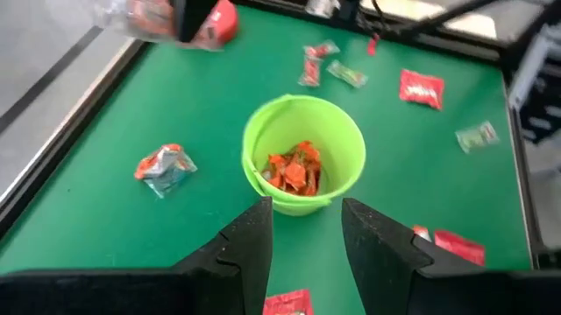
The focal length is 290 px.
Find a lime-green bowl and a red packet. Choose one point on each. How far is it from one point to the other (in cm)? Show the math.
Lime-green bowl: at (296, 118), depth ≈ 40.3 cm
Red packet: at (468, 249), depth ≈ 39.7 cm
Difference in the image plane ≈ 30.5 cm
Depth difference = 40.3 - 39.7 = 0.6 cm
Distance = sqrt(difference in the image plane^2 + depth difference^2) = sqrt(30.5^2 + 0.6^2) = 30.5 cm
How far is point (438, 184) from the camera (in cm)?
45.9
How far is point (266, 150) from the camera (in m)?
0.42
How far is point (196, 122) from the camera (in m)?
0.48
